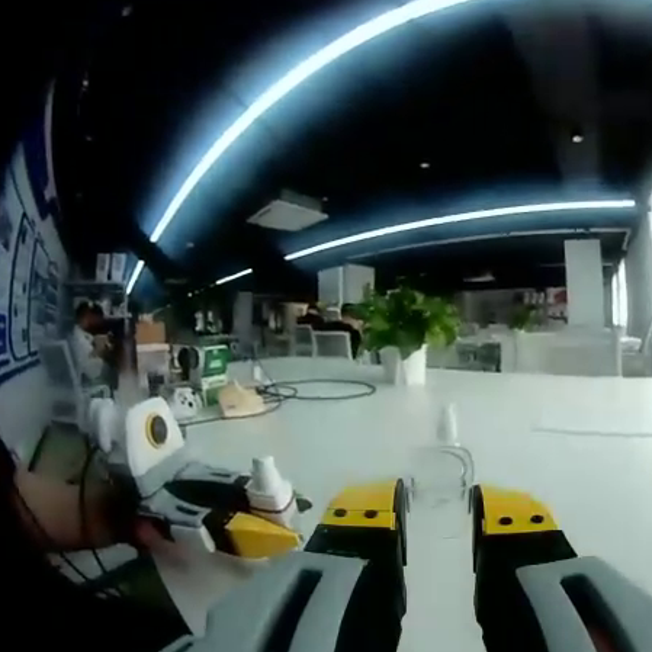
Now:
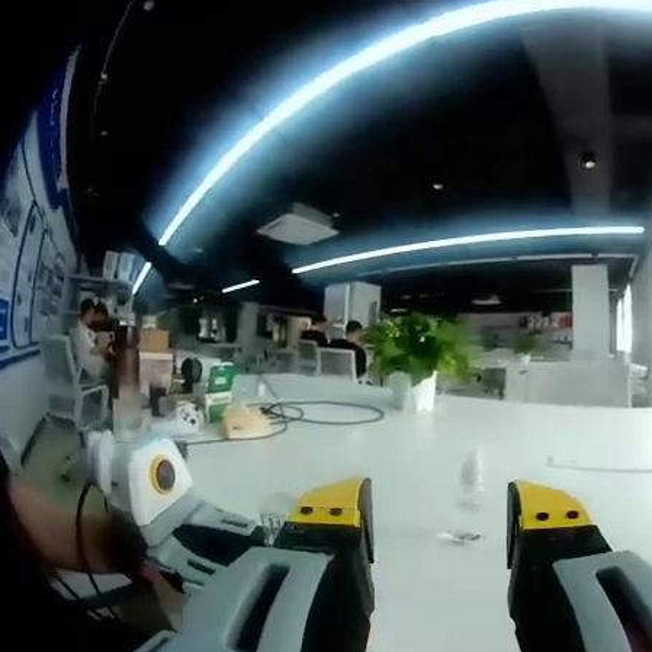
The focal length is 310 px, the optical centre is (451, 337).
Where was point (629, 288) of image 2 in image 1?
[623, 262]
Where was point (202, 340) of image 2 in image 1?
[199, 333]
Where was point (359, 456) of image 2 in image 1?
[351, 429]
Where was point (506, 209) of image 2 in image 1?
[495, 186]
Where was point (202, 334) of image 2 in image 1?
[199, 328]
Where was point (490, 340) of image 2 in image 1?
[485, 317]
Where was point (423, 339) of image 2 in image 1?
[410, 312]
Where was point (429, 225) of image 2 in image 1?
[418, 205]
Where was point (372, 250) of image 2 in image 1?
[363, 232]
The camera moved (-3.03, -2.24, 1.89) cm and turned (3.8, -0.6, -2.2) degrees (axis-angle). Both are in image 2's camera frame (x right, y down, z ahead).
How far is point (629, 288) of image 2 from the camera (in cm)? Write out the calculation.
Match in image 1: (623, 262)
Lens distortion: too large to triangulate
Depth by eye ≈ 487.6 cm
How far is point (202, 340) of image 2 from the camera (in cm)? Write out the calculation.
Match in image 1: (199, 333)
Lens distortion: too large to triangulate
Depth by eye ≈ 432.1 cm
